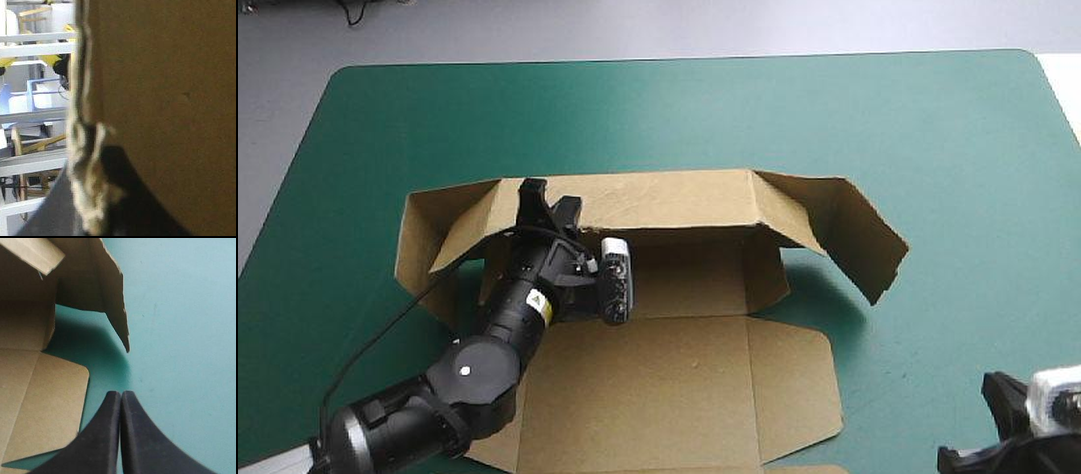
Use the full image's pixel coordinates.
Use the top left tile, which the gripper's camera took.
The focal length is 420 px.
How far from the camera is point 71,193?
9.3 cm

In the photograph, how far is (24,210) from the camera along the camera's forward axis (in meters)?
1.962

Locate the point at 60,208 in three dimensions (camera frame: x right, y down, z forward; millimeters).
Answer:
(-12, 18, 87)

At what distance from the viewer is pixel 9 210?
1.952 meters

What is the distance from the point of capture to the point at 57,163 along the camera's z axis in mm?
2031

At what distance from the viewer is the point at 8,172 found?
195.9 cm

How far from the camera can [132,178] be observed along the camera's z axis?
0.099m

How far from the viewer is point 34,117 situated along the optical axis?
2.971 metres

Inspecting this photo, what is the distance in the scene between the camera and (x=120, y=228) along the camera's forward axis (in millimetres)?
80

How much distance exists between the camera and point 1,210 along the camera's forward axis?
1.948 meters
